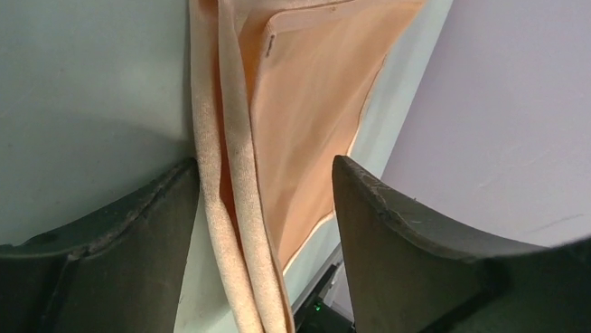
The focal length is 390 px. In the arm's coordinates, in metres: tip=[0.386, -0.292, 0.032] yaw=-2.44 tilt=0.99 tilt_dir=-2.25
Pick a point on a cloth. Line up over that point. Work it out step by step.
Cloth: at (294, 33)
Spot straight below the gripper: (215, 142)
Gap right in the picture: about 0.046 m
Gap up in the picture: about 0.030 m
Picture right, in the arm's axes = (cos(yaw), sin(yaw)) = (cos(-2.44), sin(-2.44)) = (-0.764, -0.645)
Picture up, in the arm's axes = (-sin(yaw), cos(yaw)) = (0.645, -0.764)
Move = gap right * picture right + gap up * picture up = 0.046 * (-0.764, -0.645) + 0.030 * (0.645, -0.764) = (-0.016, -0.053) m
New position = tip + move = (0.386, -0.292) + (-0.016, -0.053) = (0.370, -0.345) m
Distance to move = sqrt((-0.016)^2 + (-0.053)^2) = 0.055 m
Lined up to begin with (within 0.02 m)? 0.055 >= 0.02, so no
